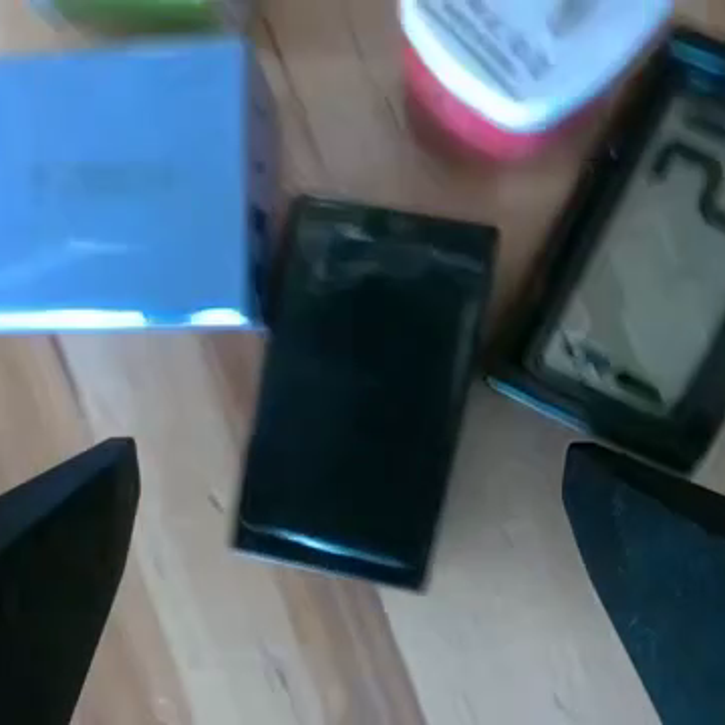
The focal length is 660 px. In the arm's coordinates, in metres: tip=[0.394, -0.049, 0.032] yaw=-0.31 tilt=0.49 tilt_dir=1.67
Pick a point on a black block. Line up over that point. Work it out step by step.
Black block: pixel (365, 387)
Where the gripper would land: (352, 481)
Offset right in the picture ≈ 0.002 m
Offset up in the picture ≈ 0.015 m
Picture right, in the arm's axes = (cos(yaw), sin(yaw)) = (cos(-0.31), sin(-0.31)) = (0.952, -0.305)
Picture up, in the arm's axes = (-sin(yaw), cos(yaw)) = (0.305, 0.952)
Move = offset right × picture right + offset up × picture up = 0.002 × (0.952, -0.305) + 0.015 × (0.305, 0.952) = (0.006, 0.014) m
Goal = tip + move = (0.394, -0.049) + (0.006, 0.014) = (0.400, -0.035) m
Distance to move = √(0.006² + 0.014²) = 0.015 m
Lined up before moving (within 0.02 m)? 0.015 < 0.02, so yes
